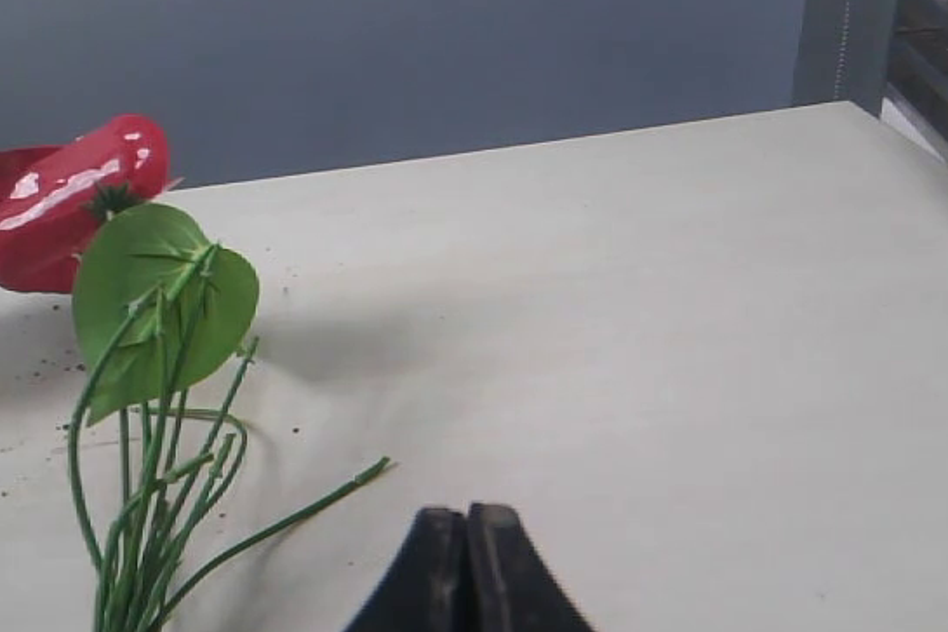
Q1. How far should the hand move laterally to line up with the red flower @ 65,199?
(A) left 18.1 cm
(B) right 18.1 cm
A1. (A)

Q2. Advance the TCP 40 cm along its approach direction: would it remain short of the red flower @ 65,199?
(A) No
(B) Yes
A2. (A)

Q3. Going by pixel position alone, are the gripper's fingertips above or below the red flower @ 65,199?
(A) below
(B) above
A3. (A)

